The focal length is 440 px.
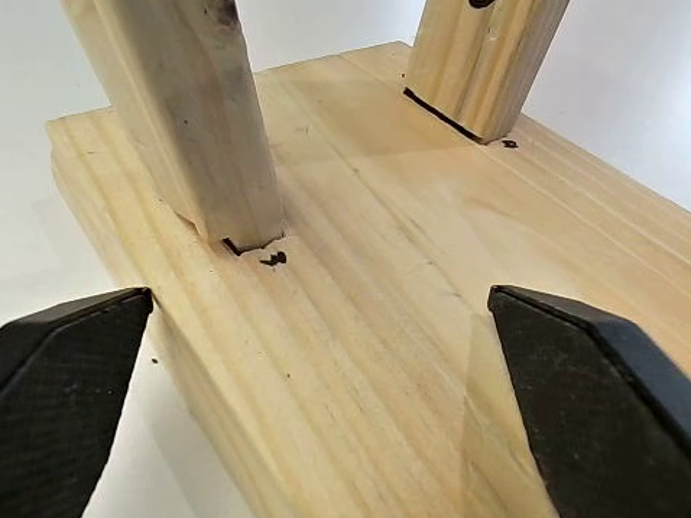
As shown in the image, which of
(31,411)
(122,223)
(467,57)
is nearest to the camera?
(31,411)

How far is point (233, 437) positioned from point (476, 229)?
0.087 m

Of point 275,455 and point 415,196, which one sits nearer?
point 275,455

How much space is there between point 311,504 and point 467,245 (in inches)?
3.12

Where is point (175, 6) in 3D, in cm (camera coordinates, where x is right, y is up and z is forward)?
(-2.9, 4.2, 7.3)

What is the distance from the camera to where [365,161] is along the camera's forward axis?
0.144 metres

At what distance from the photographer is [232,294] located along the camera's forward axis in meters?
0.102

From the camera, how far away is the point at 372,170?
142mm

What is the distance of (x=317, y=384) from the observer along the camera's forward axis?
0.301 feet

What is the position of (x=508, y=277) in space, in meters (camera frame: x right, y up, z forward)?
(0.044, -0.005, 0.121)

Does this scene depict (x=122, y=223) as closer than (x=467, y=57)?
Yes

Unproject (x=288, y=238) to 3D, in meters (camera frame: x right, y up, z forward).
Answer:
(-0.015, 0.006, 0.116)

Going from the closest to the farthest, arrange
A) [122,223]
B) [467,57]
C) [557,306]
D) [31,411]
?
1. [31,411]
2. [557,306]
3. [122,223]
4. [467,57]

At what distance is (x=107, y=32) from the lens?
2.92 inches

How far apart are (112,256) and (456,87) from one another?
128 mm

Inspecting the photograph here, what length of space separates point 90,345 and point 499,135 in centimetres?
14.8

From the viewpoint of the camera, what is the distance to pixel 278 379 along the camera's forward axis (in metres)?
0.091

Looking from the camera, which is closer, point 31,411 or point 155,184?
point 31,411

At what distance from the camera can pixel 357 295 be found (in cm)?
10.8

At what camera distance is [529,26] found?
0.155 m

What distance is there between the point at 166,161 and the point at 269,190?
2.5 cm

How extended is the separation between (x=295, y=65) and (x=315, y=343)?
12.6 centimetres

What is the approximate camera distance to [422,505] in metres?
0.081
